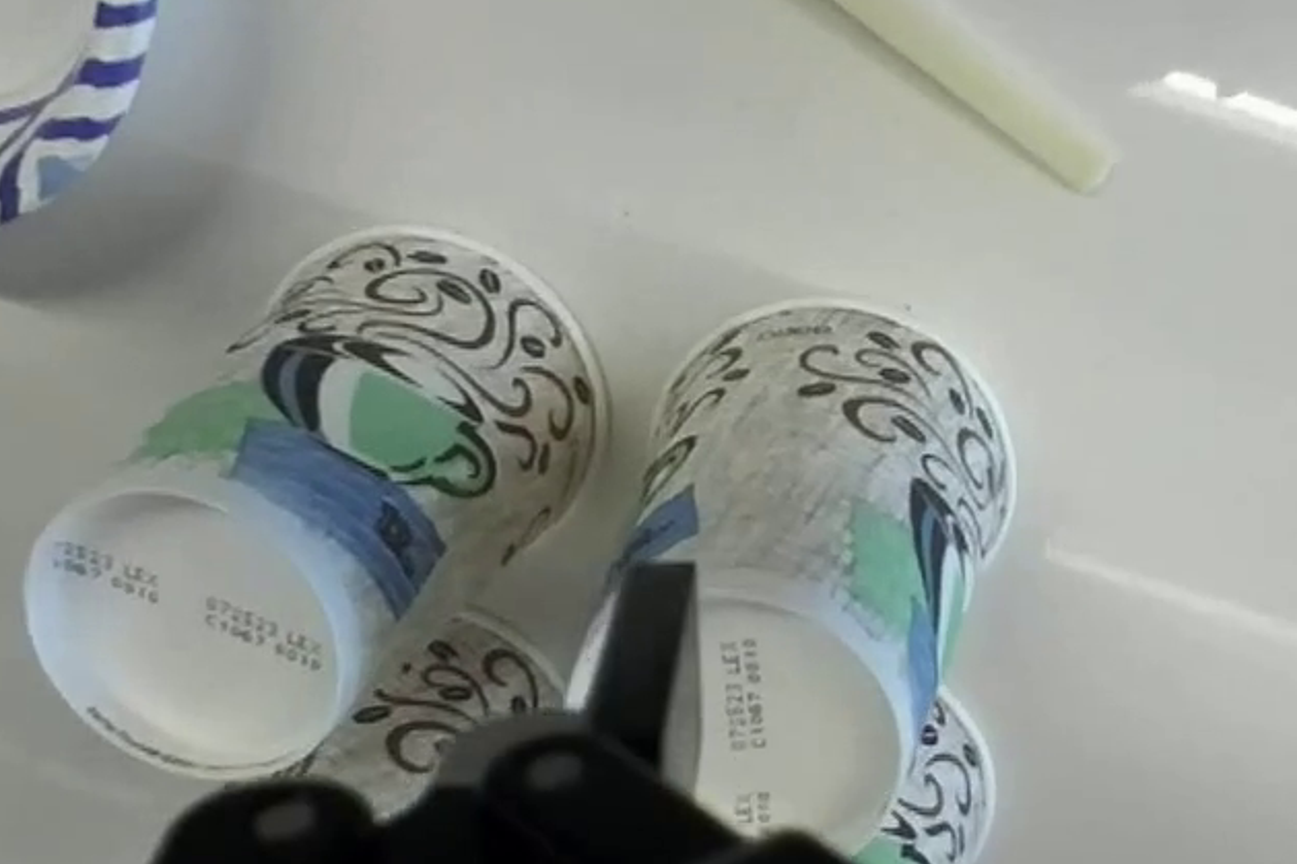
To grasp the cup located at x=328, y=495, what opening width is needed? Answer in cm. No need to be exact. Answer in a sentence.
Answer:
It measures about 6 centimeters.
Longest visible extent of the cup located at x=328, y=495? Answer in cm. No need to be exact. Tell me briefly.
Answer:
around 13 centimeters
